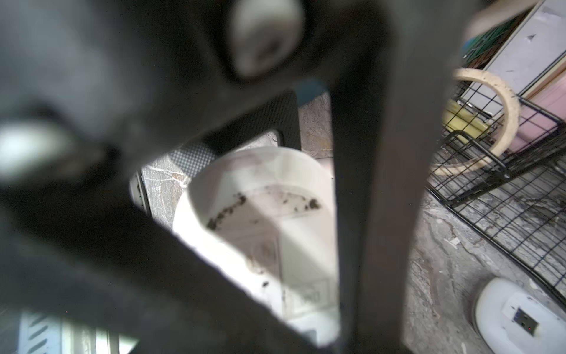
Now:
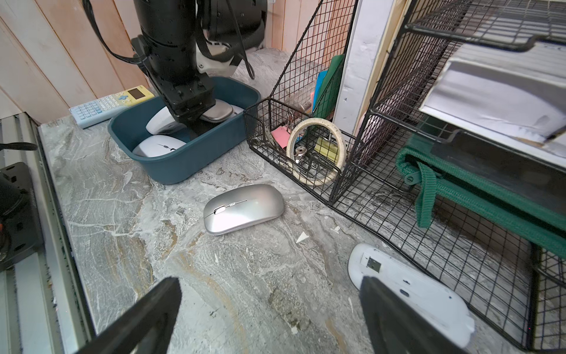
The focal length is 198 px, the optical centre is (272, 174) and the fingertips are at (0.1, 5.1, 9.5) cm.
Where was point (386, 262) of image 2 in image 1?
[550, 325]
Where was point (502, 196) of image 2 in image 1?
out of view
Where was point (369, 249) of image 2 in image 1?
[519, 294]
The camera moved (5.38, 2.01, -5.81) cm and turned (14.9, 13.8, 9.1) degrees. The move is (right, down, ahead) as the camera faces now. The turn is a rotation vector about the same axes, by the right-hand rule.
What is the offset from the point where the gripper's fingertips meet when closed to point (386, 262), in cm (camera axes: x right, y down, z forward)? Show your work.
Same point in image 1: (550, 325)
Lens distortion: small
Without the rotation = (550, 325) rotated by (-14.9, -13.8, -9.1) degrees = (498, 320)
Parallax in x = 498 - 386 = 112 px
Pixels from centre = 498 - 272 = 226 px
Depth = (focal length * move right - pixels from centre * move ahead) / parallax = (198 * 5.38 - 226 * (-5.81)) / 112 = (1065.24 - (-1313.06)) / 112 = 2378.3 / 112 = 21.2 cm
Right of the camera: about 12.2 cm
Down from the camera: about 8.8 cm
Offset = (right, down, depth) - fingertips = (12.2, 8.8, 21.2) - (0.1, 5.1, 9.5) = (12.1, 3.7, 11.7) cm
Between the fingers? no
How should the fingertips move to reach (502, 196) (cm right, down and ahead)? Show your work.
Same point in image 1: out of view, so can't triangulate
Depth by eye: about 15.9 cm
Right of the camera: about 18.5 cm
Down from the camera: about 1.6 cm
Offset = (right, down, depth) - fingertips = (18.5, 1.6, 15.9) - (0.1, 5.1, 9.5) = (18.4, -3.5, 6.4) cm
Between the fingers? no
